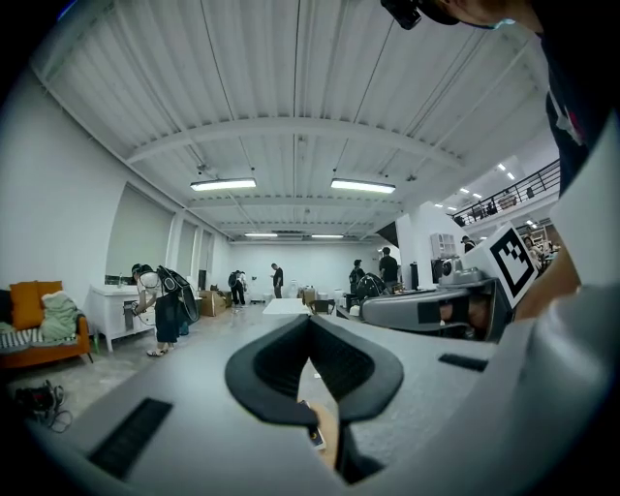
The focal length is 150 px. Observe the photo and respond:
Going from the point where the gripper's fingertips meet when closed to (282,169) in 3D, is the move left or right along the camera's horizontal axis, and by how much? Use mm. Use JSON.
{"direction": "left", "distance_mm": 463}

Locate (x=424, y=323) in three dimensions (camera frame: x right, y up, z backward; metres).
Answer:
(0.106, -0.071, -0.104)

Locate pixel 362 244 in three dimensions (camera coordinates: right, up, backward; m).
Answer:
(2.025, 0.028, -5.344)

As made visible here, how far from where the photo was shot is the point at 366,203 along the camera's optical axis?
3454 millimetres

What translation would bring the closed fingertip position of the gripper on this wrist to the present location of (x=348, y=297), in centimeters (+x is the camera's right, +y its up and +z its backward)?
(40.8, -51.0, -137.4)

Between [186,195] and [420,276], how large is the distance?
5.688 meters

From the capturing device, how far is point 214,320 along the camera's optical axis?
9.676 ft

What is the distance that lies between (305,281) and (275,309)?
2.756m

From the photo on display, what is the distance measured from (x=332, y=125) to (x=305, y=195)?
1.845m

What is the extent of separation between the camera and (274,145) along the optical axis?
1785mm

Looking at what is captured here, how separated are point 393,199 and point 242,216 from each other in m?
4.226

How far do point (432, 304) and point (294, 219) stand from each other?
4534 mm

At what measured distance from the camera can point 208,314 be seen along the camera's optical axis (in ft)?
10.478

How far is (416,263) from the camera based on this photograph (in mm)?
3413

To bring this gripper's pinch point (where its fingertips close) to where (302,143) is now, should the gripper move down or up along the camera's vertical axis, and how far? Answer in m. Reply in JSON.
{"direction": "up", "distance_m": 1.451}

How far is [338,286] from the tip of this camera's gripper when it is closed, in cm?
533.4

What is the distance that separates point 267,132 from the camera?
1356 mm

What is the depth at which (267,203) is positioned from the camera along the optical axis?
10.360 feet

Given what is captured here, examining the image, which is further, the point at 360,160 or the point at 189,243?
the point at 189,243

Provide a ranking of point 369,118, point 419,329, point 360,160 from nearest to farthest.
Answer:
point 419,329, point 369,118, point 360,160

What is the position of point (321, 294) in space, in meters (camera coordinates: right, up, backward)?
(0.422, -1.738, -5.045)

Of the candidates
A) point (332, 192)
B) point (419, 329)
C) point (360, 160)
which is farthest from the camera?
point (332, 192)

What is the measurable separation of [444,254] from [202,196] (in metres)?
7.001

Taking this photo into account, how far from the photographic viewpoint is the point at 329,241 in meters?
5.313

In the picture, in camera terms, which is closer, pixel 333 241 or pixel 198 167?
pixel 198 167

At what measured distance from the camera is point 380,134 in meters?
1.442

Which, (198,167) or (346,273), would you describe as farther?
(346,273)
